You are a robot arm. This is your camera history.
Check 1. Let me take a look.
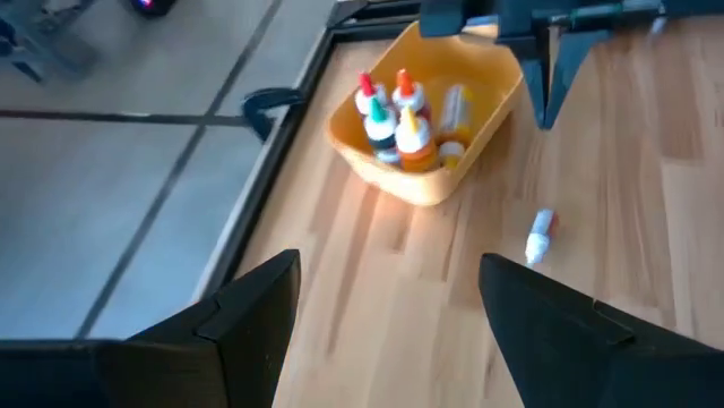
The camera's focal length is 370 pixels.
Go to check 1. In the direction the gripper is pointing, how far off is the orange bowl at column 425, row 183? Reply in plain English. 219 mm in the pointing direction.
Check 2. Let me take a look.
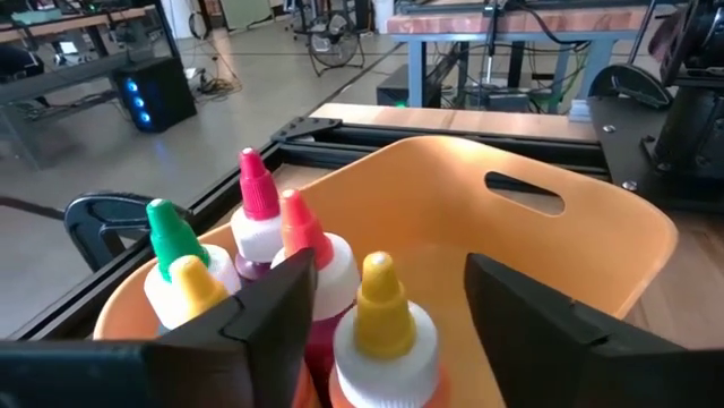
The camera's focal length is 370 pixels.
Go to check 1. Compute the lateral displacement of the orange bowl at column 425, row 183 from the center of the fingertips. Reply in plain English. Something like 43 mm to the right.
